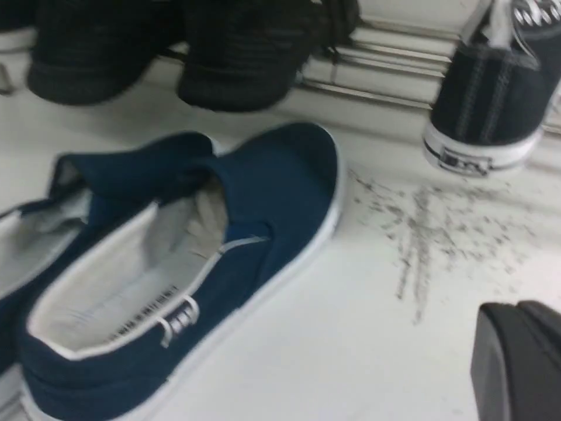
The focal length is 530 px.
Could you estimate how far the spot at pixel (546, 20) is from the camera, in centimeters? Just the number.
30.4
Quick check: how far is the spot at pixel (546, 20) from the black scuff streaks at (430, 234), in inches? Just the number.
6.4
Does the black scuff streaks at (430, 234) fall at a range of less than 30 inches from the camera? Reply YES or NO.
YES
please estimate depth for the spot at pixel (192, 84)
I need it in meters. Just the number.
0.400
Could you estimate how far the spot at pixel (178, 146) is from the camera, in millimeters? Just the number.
381
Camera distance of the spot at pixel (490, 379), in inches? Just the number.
4.1
